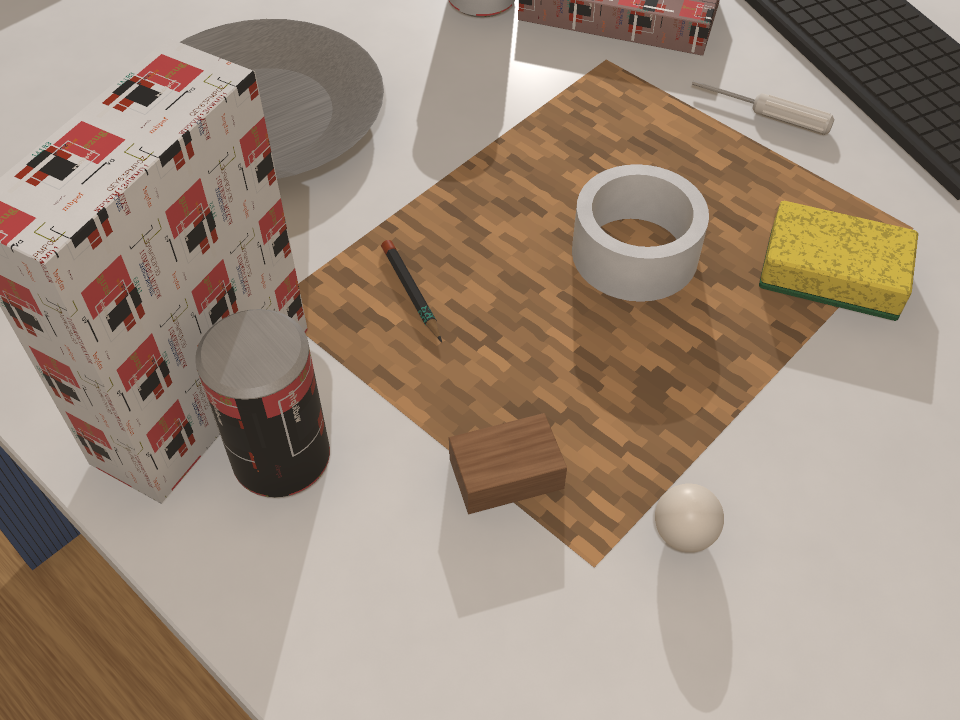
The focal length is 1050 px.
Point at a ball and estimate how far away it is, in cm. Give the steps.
Pixel: (689, 517)
Edges: (665, 493), (713, 541)
Span in the image = √((713 - 665)² + (541 - 493)²) = 68 px
True span ≈ 4.1 cm
Depth = focal length · true span / span in the image = 1050 · 4.1 / 68 = 63.3 cm
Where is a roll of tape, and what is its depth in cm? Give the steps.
Pixel: (645, 203)
Edges: (625, 299), (651, 166)
Span in the image = √((651 - 625)² + (299 - 166)²) = 136 px
True span ≈ 10.9 cm
Depth = focal length · true span / span in the image = 1050 · 10.9 / 136 = 84.2 cm
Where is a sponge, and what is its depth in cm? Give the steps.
Pixel: (840, 260)
Edges: (768, 244), (913, 277)
Span in the image = √((913 - 768)² + (277 - 244)²) = 149 px
True span ≈ 10.6 cm
Depth = focal length · true span / span in the image = 1050 · 10.6 / 149 = 74.7 cm
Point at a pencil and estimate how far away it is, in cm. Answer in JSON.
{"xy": [411, 287], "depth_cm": 78.8}
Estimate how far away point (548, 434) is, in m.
0.69
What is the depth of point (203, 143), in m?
0.57
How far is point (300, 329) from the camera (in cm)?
62.2
